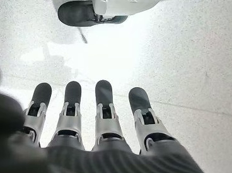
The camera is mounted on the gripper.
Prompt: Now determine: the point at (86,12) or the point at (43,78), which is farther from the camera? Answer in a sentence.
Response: Given the point at (86,12) and the point at (43,78), the farther one from the lens is the point at (43,78).

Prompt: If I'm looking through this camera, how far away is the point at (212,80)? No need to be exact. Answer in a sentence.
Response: The range from the camera to the point at (212,80) is 0.60 m.

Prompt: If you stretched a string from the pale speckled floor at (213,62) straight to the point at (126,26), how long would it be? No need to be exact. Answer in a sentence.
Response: From the pale speckled floor at (213,62) to the point at (126,26) it is 0.26 m.

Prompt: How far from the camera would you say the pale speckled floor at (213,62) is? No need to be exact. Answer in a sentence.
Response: The z-distance from the camera to the pale speckled floor at (213,62) is 0.59 m.

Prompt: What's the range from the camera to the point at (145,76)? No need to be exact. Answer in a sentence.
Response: The range from the camera to the point at (145,76) is 0.58 m.

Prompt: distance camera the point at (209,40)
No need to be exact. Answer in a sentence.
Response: The point at (209,40) lies at roughly 0.57 m from the camera.

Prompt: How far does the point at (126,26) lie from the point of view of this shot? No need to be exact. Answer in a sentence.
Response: The distance from the camera to the point at (126,26) is 0.53 m.

